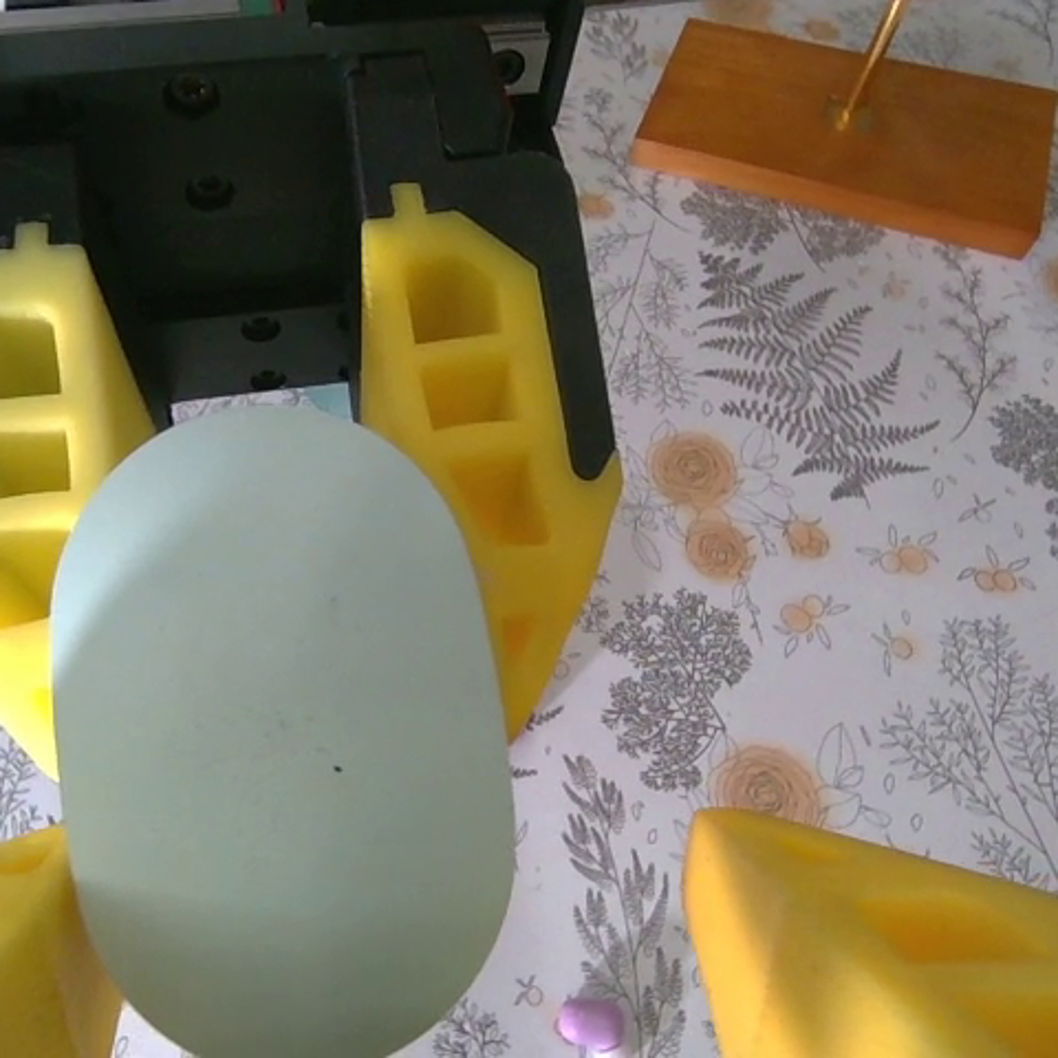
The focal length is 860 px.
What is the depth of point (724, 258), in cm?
45.6
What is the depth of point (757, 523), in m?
0.380
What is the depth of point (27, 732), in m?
0.091
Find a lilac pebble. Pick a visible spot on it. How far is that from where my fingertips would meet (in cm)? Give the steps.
Where the fingertips would meet: at (414, 856), depth ~ 9.3 cm
Lilac pebble: at (589, 1023), depth ~ 28.1 cm
Ahead = object depth - fingertip depth = 28.1 - 9.3 = 18.8 cm
Right of the fingertips ~ 6.0 cm
Down from the fingertips ~ 12.8 cm
Total distance = sqrt(ahead**2 + right**2 + down**2) = sqrt(18.8**2 + 6.0**2 + 12.8**2) = 23.5 cm
